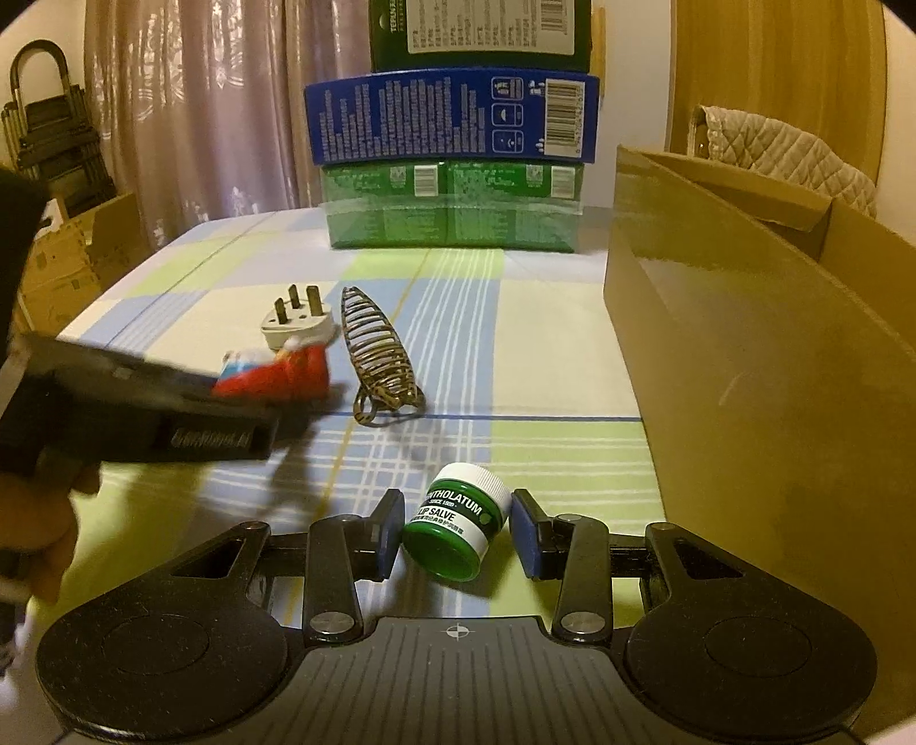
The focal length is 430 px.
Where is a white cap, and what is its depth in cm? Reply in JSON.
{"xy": [461, 525], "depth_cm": 12.2}
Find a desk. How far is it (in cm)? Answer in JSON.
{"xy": [549, 356], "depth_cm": 27.3}
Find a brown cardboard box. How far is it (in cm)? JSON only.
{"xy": [761, 367], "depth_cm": 9.8}
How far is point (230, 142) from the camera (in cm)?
117.8
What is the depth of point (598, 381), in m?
0.252
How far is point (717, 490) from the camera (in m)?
0.124
